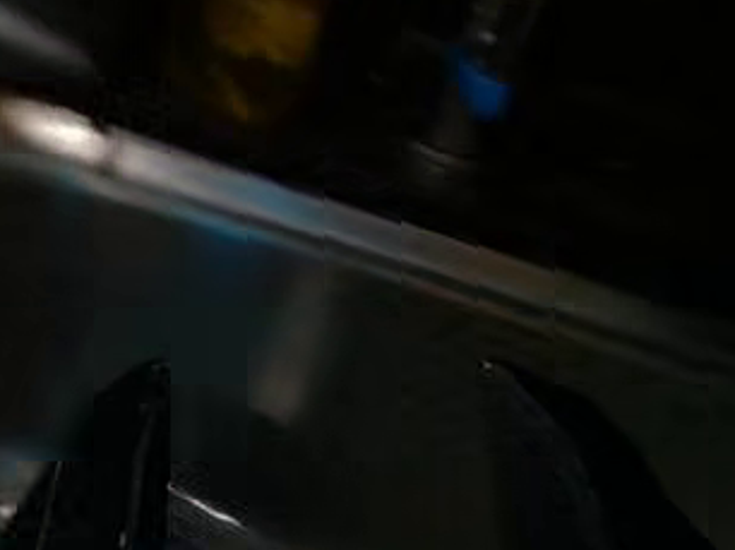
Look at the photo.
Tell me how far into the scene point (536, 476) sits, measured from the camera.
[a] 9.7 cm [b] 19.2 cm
a
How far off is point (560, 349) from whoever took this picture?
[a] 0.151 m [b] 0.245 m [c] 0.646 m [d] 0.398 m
d
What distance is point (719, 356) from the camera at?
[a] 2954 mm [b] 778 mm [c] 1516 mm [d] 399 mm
d
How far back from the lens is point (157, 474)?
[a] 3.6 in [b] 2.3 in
a
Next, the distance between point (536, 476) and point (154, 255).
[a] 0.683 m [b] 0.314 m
b
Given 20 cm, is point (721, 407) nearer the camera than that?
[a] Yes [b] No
b
